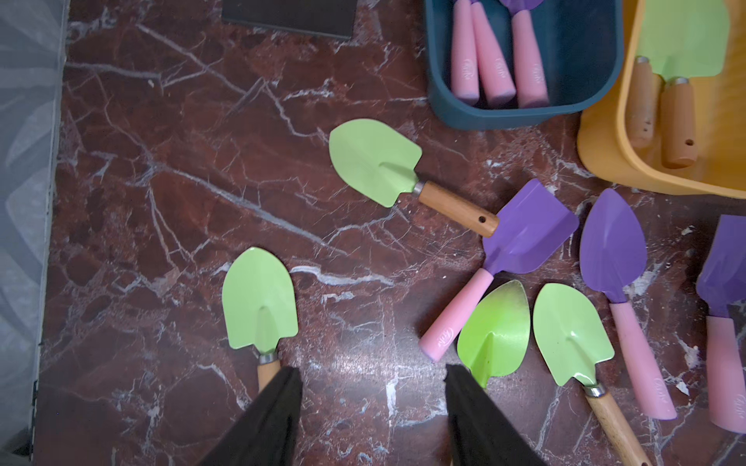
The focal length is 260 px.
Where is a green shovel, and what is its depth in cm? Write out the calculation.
Position in the image: (260, 311)
Endpoints: (225, 323), (296, 313)
Apparent size = sqrt((296 - 225)^2 + (323 - 313)^2) = 72 px
Physical size: about 7.3 cm
Depth = focal length * physical size / apparent size = 260 * 7.3 / 72 = 26.4 cm
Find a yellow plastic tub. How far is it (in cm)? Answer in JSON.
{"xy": [610, 157], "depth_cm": 24.4}
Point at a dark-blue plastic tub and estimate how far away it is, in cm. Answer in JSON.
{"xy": [576, 26], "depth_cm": 26.3}
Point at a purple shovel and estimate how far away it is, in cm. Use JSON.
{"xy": [612, 241], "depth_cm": 27.9}
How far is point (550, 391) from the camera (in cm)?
28.6
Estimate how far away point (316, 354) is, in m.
0.286
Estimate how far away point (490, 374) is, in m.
0.281
